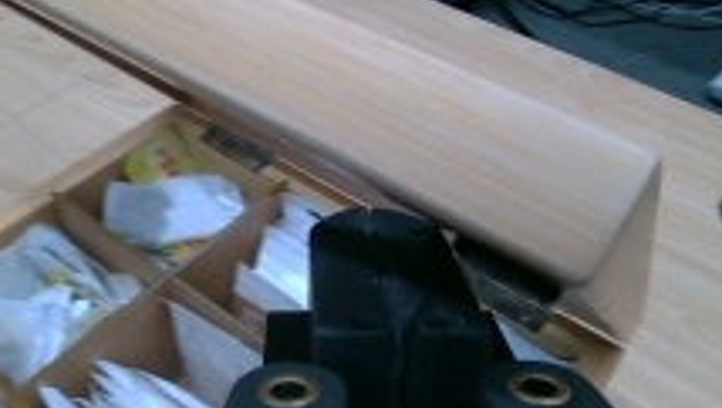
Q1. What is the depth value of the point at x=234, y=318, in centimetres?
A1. The distance from the camera to the point at x=234, y=318 is 25.7 centimetres.

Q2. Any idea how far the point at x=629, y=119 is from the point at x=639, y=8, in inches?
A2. The point at x=629, y=119 and the point at x=639, y=8 are 67.8 inches apart.

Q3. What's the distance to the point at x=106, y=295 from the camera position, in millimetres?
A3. The camera sees the point at x=106, y=295 at a depth of 273 millimetres.

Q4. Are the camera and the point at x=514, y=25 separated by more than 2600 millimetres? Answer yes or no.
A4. no

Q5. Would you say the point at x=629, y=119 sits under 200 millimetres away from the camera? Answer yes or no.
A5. no

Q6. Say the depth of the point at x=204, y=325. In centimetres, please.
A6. In camera coordinates, the point at x=204, y=325 has a depth of 26.1 centimetres.

